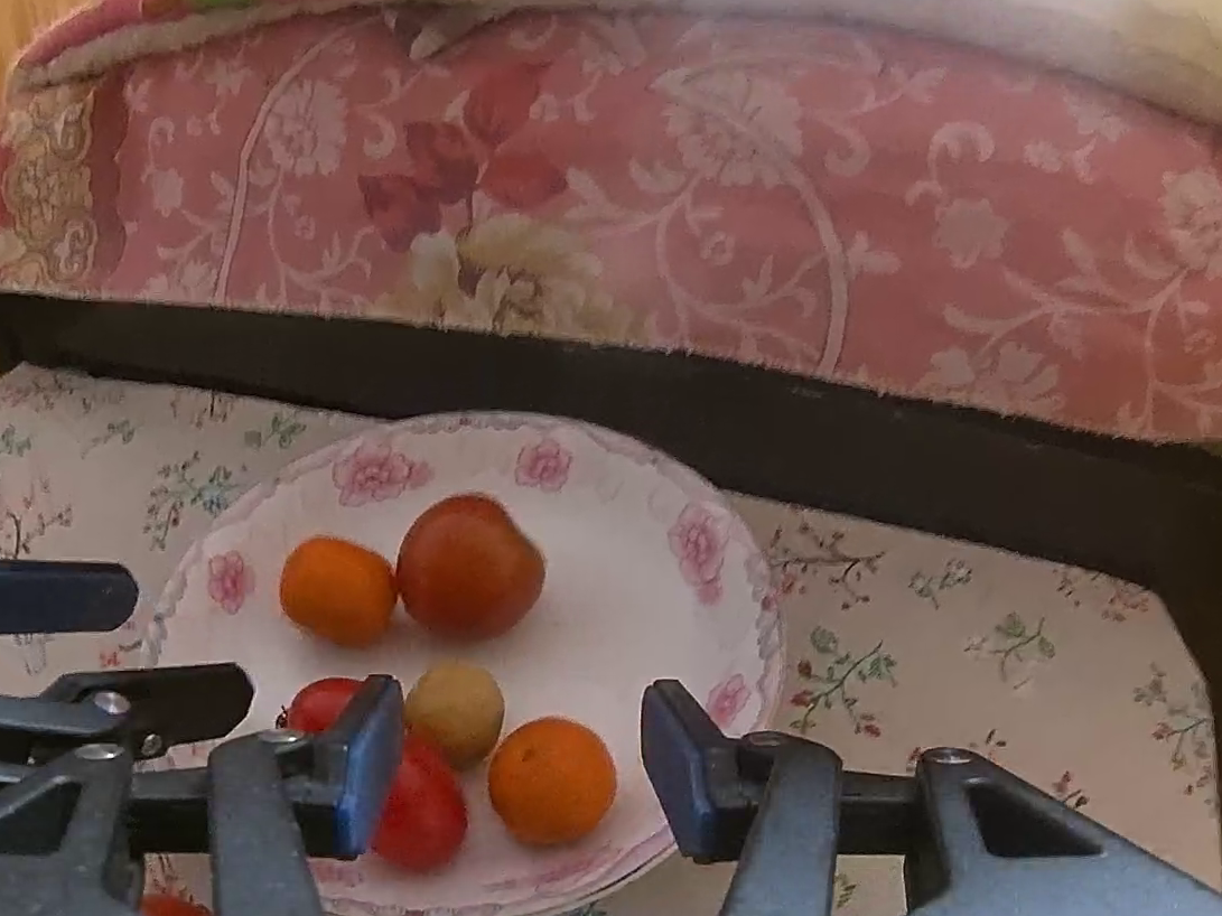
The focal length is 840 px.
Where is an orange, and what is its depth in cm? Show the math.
Position in the image: (552, 779)
Edge pixels: (499, 817), (604, 745)
Size in the image = sqrt((604 - 499)**2 + (817 - 745)**2) = 127 px
Actual size ~ 3.1 cm
Distance = focal length * actual size / size in the image = 840 * 3.1 / 127 = 20.5 cm
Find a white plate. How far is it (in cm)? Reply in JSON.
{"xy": [658, 587], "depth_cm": 25.7}
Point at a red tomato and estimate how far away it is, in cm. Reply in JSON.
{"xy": [421, 824], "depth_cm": 19.0}
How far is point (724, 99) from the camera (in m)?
0.239
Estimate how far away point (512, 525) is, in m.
0.245
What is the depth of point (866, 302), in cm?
24.3
